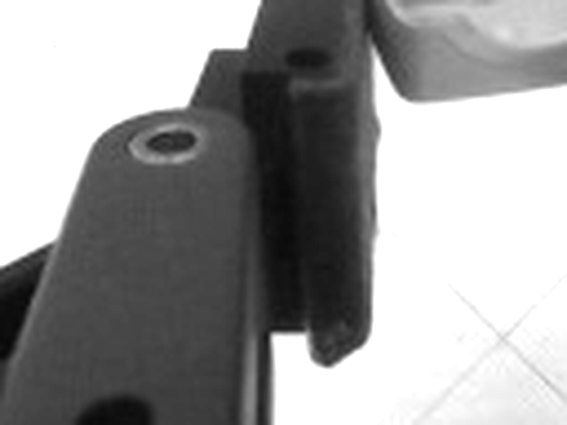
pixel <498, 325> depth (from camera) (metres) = 0.15
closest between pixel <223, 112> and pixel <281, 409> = pixel <223, 112>
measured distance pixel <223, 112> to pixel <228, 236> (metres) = 0.02
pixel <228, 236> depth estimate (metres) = 0.07
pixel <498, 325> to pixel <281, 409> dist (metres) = 0.03
